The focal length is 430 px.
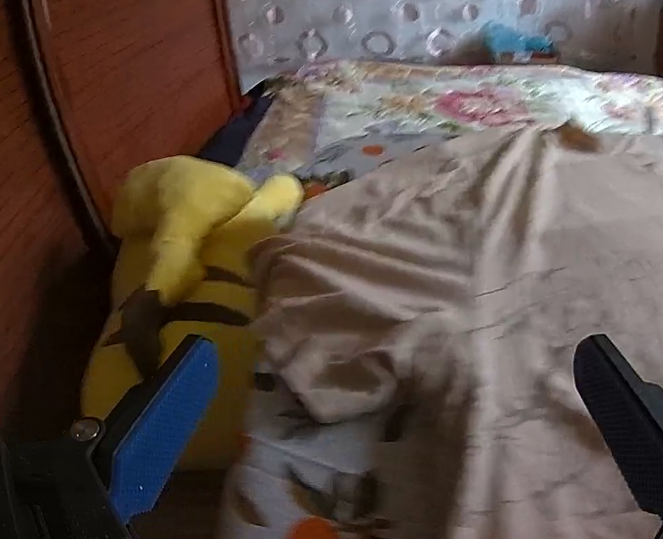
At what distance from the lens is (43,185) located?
0.53 metres

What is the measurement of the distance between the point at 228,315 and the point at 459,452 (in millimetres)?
252

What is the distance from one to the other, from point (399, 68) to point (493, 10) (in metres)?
0.85

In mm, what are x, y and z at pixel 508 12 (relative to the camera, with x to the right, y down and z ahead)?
(807, -1212, 1623)

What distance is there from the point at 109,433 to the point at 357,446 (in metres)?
0.12

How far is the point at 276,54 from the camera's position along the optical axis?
189.7cm

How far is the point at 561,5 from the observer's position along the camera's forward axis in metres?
1.53

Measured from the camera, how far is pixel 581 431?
0.15 meters

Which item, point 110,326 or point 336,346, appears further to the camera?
point 110,326

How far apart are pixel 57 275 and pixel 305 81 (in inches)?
34.90

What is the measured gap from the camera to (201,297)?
37.5 cm

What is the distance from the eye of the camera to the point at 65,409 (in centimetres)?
54.3

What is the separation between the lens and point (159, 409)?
85mm

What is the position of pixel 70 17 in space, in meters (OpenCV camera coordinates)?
(-0.424, -0.362, 0.481)

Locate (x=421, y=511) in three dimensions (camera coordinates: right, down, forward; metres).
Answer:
(0.032, 0.097, 0.148)

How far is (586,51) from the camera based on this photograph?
1645mm

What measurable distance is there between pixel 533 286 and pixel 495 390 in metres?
0.07

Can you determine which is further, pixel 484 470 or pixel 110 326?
pixel 110 326

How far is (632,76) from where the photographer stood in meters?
1.13

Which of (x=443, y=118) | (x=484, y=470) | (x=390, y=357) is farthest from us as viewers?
(x=443, y=118)

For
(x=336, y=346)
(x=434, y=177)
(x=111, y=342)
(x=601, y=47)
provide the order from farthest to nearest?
(x=601, y=47), (x=111, y=342), (x=434, y=177), (x=336, y=346)

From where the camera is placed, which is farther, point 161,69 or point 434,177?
point 161,69

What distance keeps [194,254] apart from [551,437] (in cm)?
33.7
